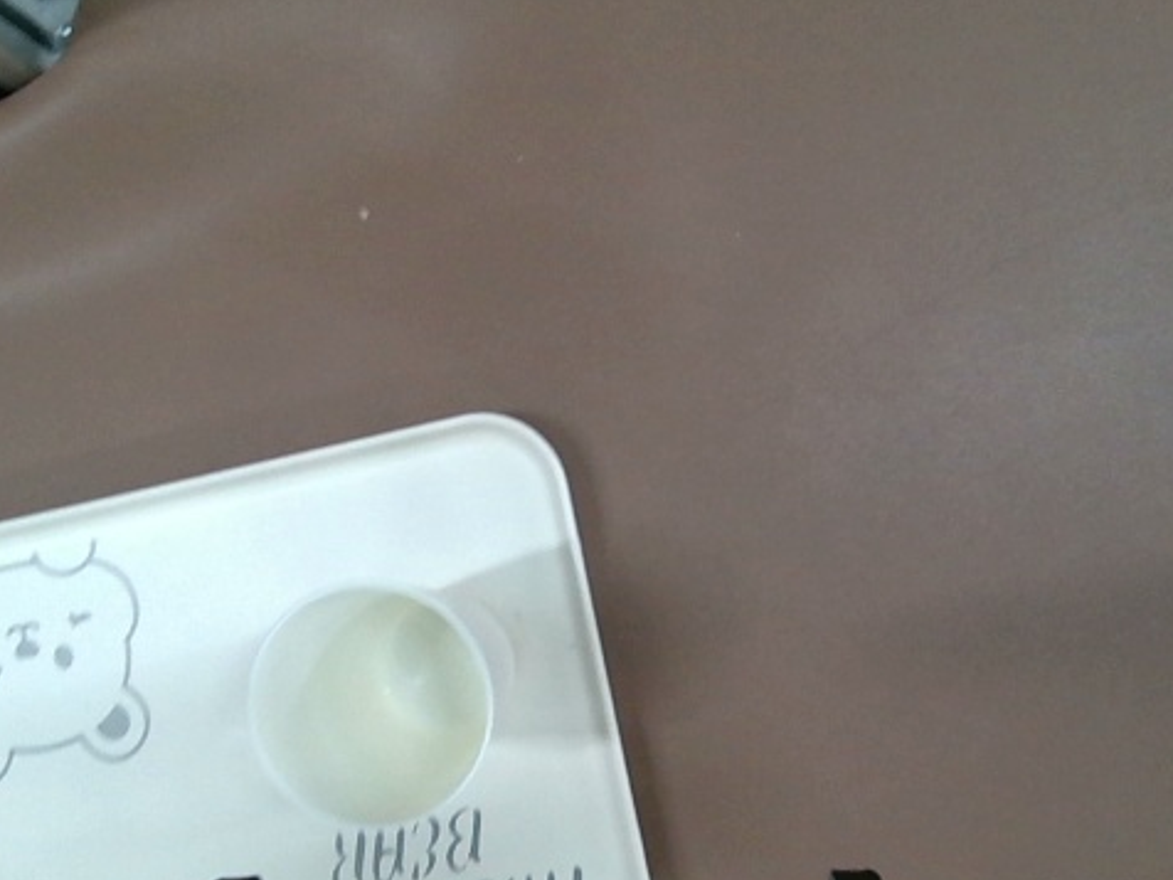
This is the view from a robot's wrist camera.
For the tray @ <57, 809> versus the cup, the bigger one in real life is the tray.
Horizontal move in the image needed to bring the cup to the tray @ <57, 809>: left.
